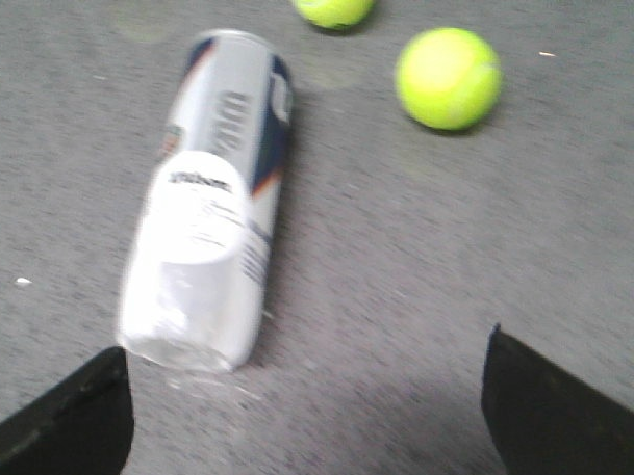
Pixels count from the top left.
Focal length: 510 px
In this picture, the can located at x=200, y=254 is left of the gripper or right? That's left.
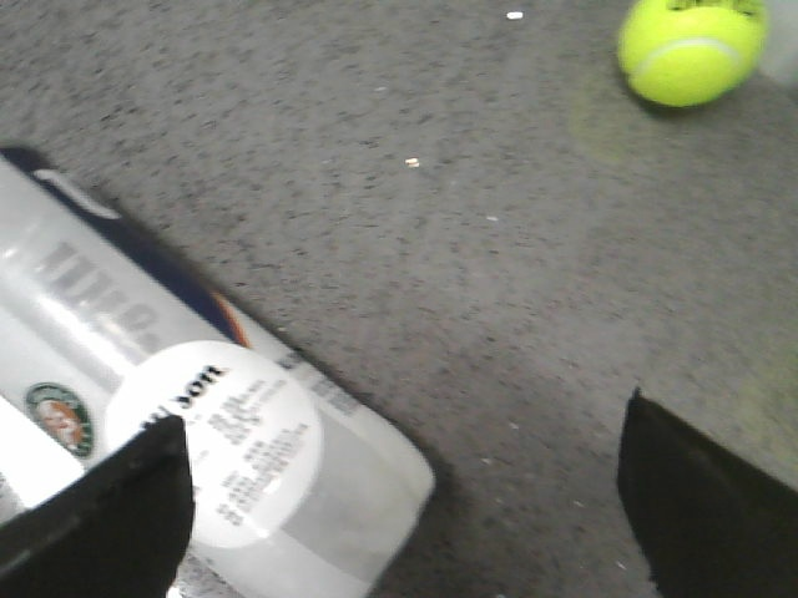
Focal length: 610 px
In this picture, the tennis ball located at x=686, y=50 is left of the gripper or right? That's right.
